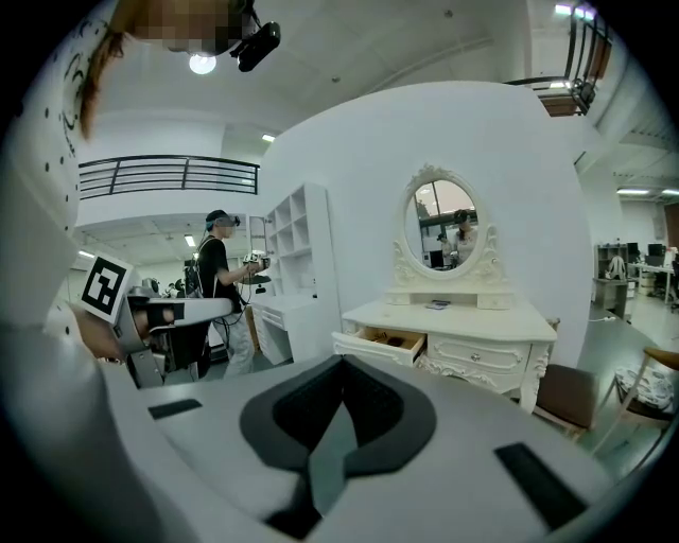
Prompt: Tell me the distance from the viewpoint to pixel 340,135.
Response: It's about 1303 mm away.

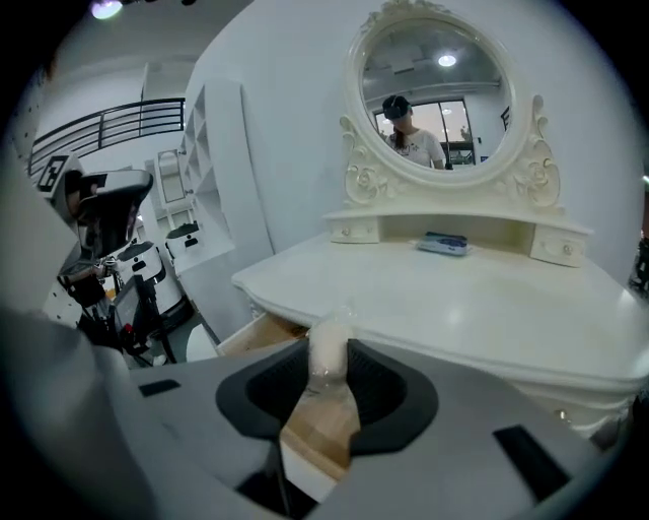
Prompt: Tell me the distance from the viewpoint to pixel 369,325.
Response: It's about 166 mm away.

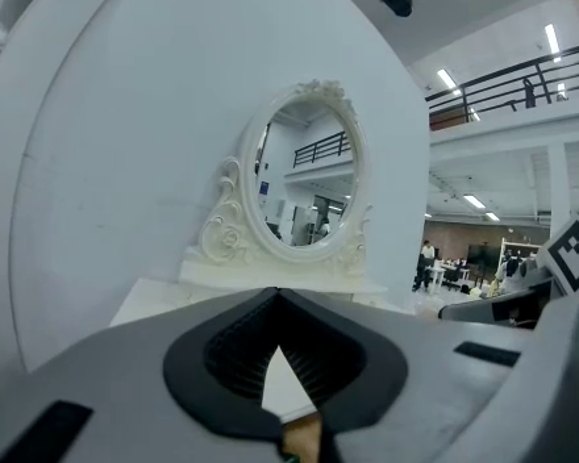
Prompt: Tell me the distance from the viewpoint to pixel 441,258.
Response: It's about 5749 mm away.

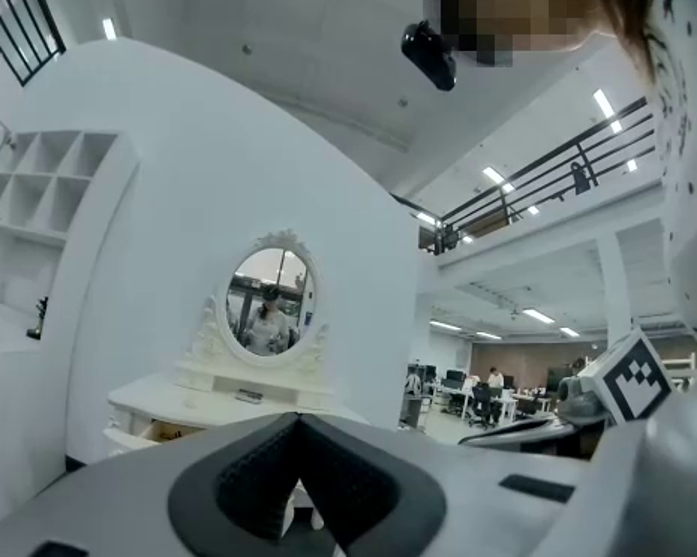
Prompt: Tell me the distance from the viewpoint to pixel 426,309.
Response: It's about 4807 mm away.

